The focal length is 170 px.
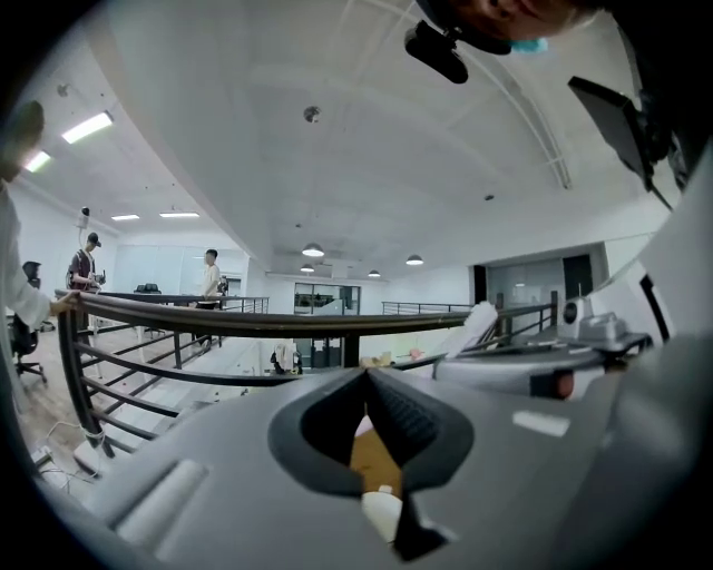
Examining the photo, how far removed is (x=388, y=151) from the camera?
2375 mm

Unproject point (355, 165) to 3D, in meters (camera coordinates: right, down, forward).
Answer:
(-0.066, -2.180, 2.693)

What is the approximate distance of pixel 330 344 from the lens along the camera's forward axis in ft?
23.346

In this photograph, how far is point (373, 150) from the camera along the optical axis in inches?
93.11

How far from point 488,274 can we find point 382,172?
4.969m

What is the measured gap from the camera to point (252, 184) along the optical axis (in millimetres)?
2505

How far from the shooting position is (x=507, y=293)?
451.5 centimetres

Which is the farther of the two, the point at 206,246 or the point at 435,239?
the point at 435,239

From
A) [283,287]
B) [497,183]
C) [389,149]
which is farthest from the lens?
[283,287]

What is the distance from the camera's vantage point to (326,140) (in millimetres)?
2131

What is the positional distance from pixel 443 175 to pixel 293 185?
3083mm

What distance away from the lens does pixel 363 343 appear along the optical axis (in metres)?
7.021

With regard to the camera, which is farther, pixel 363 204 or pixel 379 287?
pixel 379 287

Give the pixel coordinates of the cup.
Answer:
(379, 513)

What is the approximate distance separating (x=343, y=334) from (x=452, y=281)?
5.423m

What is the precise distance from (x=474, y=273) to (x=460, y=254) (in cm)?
78.9

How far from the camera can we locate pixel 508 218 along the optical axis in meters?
3.473

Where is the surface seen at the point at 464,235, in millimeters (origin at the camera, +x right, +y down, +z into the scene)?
(3176, -1500, 4543)
